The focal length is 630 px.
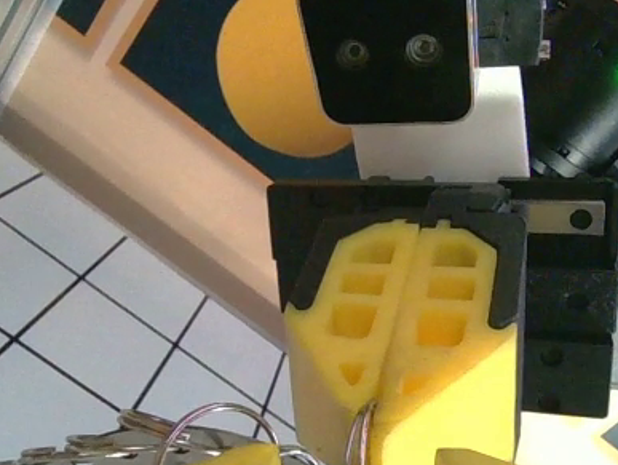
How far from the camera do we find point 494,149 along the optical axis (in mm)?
177

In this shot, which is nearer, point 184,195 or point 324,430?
point 324,430

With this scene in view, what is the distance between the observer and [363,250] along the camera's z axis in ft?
0.507

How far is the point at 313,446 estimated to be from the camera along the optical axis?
13.4 centimetres

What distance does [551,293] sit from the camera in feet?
0.578

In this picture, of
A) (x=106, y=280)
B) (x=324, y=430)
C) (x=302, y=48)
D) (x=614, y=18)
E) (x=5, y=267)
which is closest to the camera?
(x=324, y=430)

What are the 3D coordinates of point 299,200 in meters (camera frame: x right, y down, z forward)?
(-0.003, -0.009, 0.187)

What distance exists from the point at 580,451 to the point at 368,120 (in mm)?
732

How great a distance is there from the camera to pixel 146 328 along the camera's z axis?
22.16 inches

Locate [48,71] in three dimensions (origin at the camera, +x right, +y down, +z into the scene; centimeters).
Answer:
(-27.2, -16.9, 68.1)

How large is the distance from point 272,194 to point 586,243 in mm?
92

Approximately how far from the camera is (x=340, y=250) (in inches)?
6.10

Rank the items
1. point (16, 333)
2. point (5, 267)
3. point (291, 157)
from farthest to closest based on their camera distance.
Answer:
point (291, 157)
point (5, 267)
point (16, 333)

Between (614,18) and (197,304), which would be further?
(197,304)

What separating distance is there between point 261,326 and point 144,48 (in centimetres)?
31.2

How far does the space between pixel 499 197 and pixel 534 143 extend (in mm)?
83

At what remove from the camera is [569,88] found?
223mm

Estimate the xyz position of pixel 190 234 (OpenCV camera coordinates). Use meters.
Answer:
(-0.134, 0.002, 0.730)

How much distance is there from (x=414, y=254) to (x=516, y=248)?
2.4 centimetres

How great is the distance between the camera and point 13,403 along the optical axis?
0.429 m

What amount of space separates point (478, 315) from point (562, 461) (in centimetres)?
74.9

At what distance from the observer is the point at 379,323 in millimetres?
132

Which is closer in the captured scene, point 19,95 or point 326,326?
point 326,326
